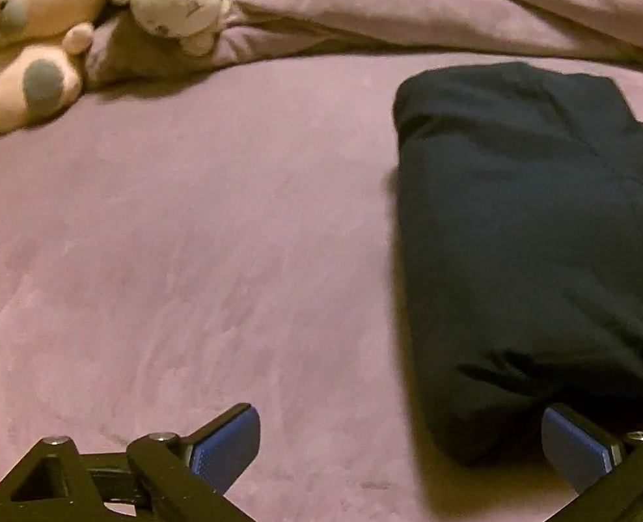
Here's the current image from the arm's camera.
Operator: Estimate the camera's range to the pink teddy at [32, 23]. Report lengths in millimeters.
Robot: 775 mm.
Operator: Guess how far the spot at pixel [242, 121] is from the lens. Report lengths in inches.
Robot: 25.3 in.
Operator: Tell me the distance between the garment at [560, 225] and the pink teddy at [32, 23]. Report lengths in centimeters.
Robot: 102.0 cm.
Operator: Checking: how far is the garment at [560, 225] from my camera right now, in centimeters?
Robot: 23.7 cm.
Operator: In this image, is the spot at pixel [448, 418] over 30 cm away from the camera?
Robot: No.
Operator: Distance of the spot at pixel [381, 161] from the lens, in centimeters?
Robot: 51.3 cm.
